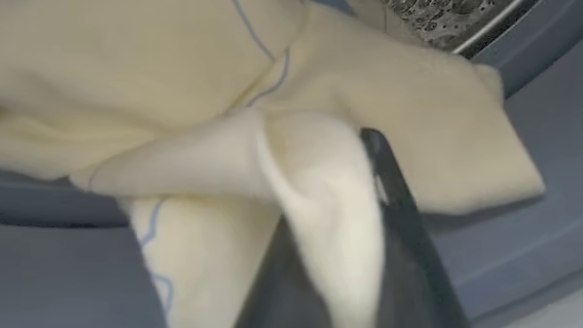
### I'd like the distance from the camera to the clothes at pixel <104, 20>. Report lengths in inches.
Depth: 5.4 inches.

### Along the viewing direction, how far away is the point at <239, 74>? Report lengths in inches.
5.8 inches from the camera.

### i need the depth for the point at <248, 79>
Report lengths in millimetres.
The camera is 149 millimetres from the point at <248, 79>.

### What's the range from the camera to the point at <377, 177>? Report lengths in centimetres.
8.7 centimetres from the camera.

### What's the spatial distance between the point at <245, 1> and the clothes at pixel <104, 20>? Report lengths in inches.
Roughly 1.5 inches in a straight line.

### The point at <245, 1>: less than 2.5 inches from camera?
No.

